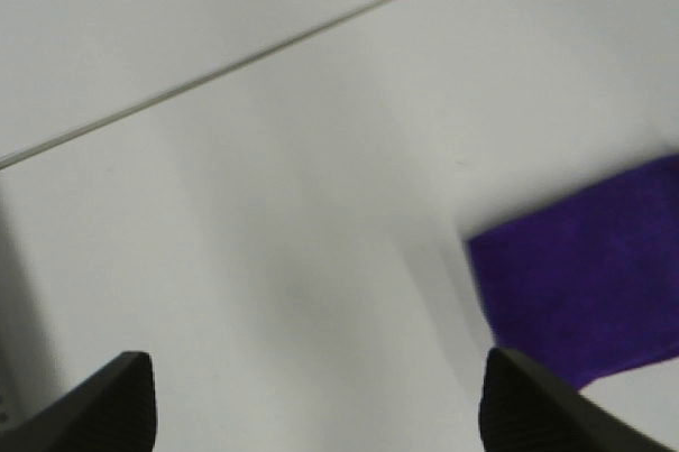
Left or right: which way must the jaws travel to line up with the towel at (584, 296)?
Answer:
Right.
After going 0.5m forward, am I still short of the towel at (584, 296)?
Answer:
No.
